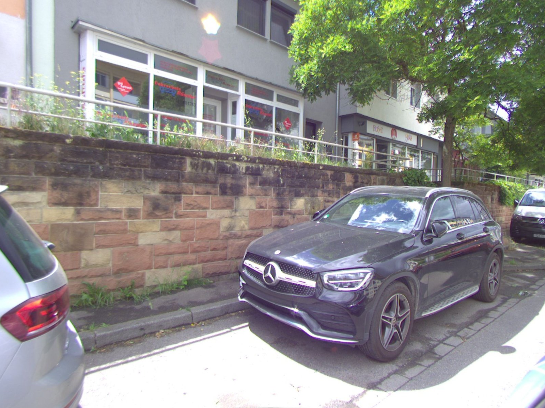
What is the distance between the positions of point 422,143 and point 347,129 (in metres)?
6.35

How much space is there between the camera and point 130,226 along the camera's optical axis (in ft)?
13.5

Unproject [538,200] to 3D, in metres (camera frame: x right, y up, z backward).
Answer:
(10.04, 0.15, -12.80)

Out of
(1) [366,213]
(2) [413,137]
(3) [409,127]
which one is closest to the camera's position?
(1) [366,213]

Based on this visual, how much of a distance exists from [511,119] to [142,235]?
12.0m

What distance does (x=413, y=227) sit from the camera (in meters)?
3.77

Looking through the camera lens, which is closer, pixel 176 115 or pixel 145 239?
pixel 145 239

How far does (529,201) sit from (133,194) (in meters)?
14.2

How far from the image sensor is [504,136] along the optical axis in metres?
11.8

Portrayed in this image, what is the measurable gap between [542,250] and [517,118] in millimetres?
4318

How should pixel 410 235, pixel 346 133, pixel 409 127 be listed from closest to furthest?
pixel 410 235
pixel 346 133
pixel 409 127

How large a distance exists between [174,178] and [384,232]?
2718mm

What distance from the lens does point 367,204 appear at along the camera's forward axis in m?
5.38

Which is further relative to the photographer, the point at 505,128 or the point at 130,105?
the point at 505,128

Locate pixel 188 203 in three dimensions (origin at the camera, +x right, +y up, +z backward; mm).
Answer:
(-1159, 6, -4623)

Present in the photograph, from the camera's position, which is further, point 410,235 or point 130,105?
point 130,105

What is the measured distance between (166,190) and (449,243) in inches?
138

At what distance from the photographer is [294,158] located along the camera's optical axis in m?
6.46

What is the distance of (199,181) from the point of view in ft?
15.6

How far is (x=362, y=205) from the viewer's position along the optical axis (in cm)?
547

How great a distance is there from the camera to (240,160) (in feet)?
17.1

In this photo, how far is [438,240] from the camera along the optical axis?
12.2 ft

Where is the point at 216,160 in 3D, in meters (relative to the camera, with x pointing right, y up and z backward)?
(-0.81, 0.60, -4.91)
